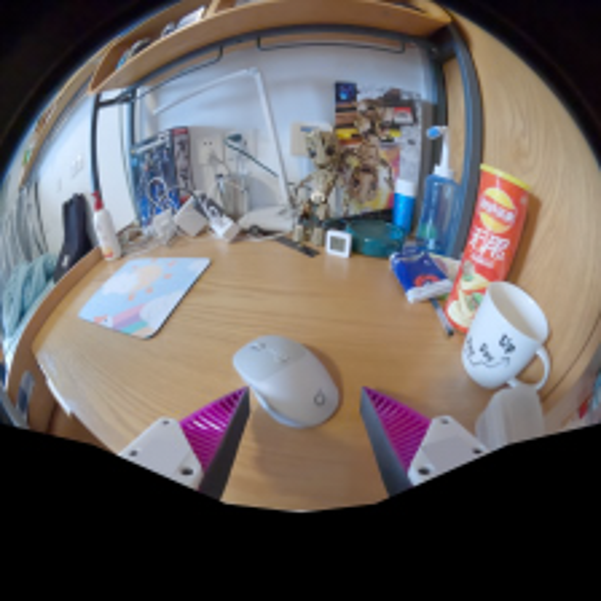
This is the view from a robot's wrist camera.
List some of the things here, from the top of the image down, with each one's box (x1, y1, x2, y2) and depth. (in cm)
- blue pump bottle: [416, 126, 461, 255], 37.0 cm
- wooden figurine: [292, 131, 341, 244], 38.1 cm
- blue cylindrical can: [392, 180, 416, 233], 41.8 cm
- teal glass ashtray: [346, 220, 405, 258], 40.1 cm
- small white digital clock: [325, 231, 351, 258], 40.1 cm
- blue snack packet: [389, 247, 453, 303], 32.5 cm
- colorful mouse pad: [78, 258, 209, 338], 32.4 cm
- white computer mouse: [233, 335, 338, 429], 17.9 cm

